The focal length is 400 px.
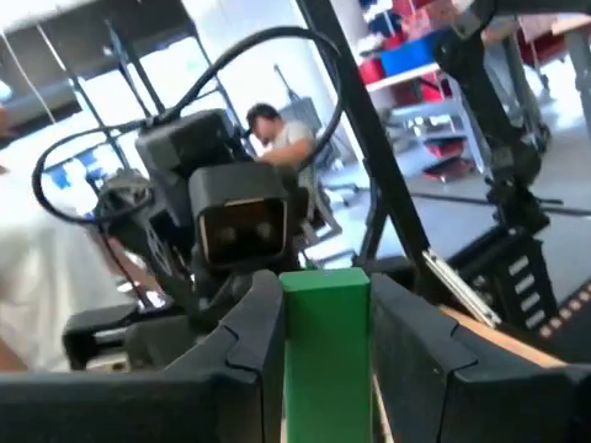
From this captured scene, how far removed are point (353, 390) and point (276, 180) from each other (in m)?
0.129

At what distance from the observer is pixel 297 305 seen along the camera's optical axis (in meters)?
0.096

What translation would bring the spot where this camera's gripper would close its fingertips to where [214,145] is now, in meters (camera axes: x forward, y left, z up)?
(0.142, 0.059, 0.068)

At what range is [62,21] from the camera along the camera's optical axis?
11.028 feet

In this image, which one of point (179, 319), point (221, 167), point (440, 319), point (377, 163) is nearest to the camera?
point (440, 319)

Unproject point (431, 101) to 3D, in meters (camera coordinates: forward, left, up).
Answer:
(3.253, -1.098, 0.971)

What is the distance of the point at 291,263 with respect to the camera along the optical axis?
0.769 feet

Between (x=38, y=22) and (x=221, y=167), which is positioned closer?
(x=221, y=167)

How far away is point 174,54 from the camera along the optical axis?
11.456 feet

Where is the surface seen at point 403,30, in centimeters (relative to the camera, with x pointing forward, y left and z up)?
(326.4, -87.4, 155.8)

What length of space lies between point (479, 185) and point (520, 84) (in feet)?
2.840

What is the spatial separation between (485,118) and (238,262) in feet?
2.066

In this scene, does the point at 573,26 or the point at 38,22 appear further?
the point at 38,22

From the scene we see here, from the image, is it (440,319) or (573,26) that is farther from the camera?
(573,26)

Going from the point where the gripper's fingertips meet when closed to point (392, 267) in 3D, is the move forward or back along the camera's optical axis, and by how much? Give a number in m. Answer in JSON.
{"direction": "forward", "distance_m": 0.116}

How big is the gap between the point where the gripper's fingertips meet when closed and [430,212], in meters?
2.903

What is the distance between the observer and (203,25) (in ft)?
11.941

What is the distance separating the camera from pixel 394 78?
339.1 cm

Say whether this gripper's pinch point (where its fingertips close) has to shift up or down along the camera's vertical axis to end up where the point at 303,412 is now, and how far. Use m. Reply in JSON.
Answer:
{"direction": "down", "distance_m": 0.029}

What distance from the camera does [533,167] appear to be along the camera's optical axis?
723mm

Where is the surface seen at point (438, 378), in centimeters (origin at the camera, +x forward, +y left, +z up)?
(6.2, -2.2, -2.5)

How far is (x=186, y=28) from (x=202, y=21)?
0.542 ft

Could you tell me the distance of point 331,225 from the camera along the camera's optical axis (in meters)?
2.638

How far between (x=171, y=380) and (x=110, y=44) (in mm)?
4112

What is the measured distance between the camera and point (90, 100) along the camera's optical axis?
3.499 m

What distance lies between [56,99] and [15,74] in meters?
0.370

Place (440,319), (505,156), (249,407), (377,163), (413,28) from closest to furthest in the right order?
(249,407) → (440,319) → (377,163) → (505,156) → (413,28)
